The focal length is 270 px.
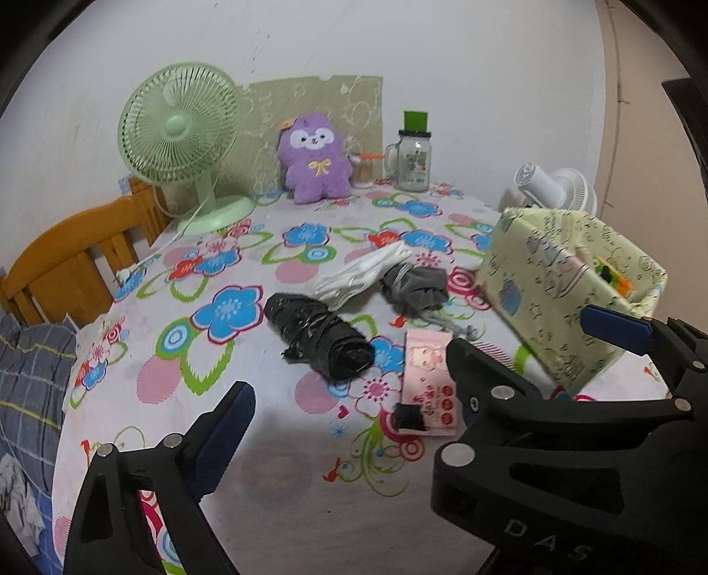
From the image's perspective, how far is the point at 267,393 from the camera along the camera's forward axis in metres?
0.192

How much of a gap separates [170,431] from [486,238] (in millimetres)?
460

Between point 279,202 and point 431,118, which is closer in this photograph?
point 279,202

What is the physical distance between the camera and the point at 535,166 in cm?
56.7

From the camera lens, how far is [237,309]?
0.870 ft

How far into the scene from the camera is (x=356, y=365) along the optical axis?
180mm

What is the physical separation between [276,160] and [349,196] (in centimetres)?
21.0

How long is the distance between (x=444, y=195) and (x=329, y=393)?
0.514 meters

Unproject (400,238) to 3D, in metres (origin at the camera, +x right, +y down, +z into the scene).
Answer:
(0.062, -0.101, 0.376)

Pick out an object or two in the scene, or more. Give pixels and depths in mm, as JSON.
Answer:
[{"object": "green desk fan", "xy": [181, 137], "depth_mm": 284}, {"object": "purple plush toy", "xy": [314, 157], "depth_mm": 466}, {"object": "white fan", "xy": [553, 189], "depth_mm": 586}, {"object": "yellow-green fabric box", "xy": [562, 300], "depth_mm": 164}, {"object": "black plastic roll", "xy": [319, 341], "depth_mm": 191}, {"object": "grey drawstring pouch", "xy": [415, 287], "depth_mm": 226}]

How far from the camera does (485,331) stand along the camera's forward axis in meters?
0.233

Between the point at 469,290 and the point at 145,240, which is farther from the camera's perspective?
the point at 145,240

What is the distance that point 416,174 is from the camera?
0.521 meters

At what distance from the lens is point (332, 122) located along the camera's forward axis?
52.8 centimetres

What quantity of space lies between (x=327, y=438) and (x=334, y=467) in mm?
21

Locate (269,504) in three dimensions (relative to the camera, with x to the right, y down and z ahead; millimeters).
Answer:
(-53, 119, 128)

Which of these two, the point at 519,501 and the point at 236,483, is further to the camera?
the point at 236,483

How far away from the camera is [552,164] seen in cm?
72.7
